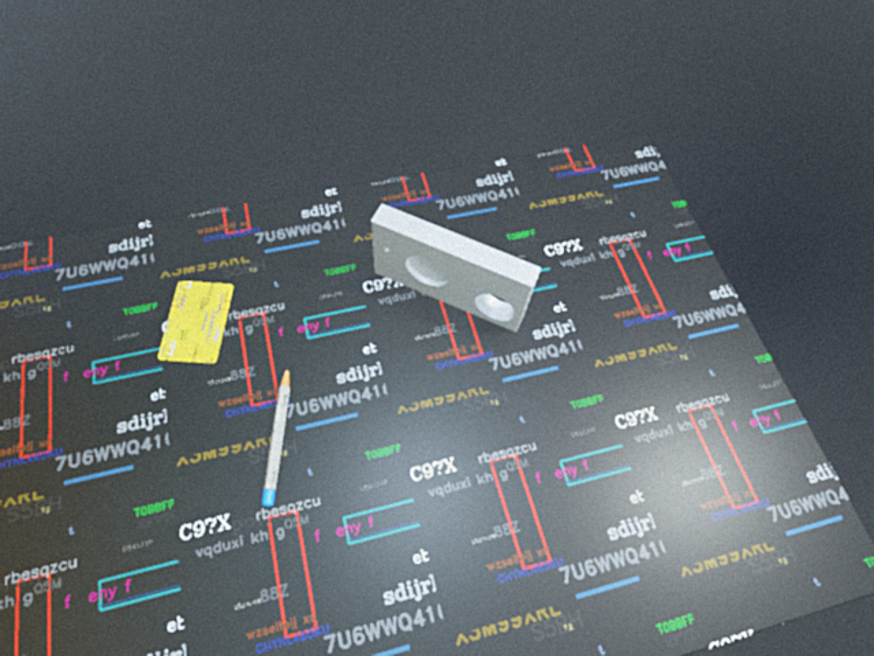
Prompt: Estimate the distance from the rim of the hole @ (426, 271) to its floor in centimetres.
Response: ~0.6 cm

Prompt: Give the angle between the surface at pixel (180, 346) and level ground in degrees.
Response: ~0 deg

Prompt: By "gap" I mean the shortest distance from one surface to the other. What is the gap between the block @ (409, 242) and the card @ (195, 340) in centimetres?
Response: ~14.2 cm

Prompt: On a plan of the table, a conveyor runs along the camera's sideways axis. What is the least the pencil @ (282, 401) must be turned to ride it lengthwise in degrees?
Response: ~88 deg

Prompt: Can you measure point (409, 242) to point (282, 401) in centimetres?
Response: ~18.4 cm

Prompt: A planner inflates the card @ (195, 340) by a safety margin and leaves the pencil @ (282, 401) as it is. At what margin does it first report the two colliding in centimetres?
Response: ~6.7 cm

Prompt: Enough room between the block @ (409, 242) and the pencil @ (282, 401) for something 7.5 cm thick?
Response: yes

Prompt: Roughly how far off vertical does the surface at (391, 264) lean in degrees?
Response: ~0 deg

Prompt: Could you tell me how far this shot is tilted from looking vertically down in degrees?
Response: ~28 deg

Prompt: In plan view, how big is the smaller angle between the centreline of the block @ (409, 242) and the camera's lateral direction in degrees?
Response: ~24 deg

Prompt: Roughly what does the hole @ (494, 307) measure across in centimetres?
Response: ~4.0 cm

